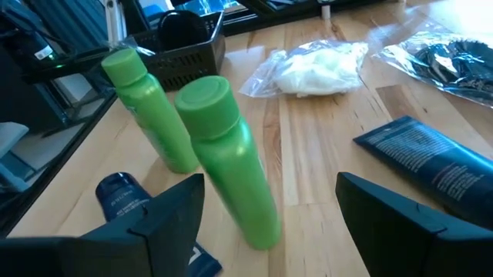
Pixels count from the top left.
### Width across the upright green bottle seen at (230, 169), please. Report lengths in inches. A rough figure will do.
Approximately 1 in

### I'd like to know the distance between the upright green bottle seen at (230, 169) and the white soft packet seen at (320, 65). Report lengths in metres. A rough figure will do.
Approximately 0.16 m

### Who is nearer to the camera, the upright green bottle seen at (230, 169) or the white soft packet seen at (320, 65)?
The upright green bottle

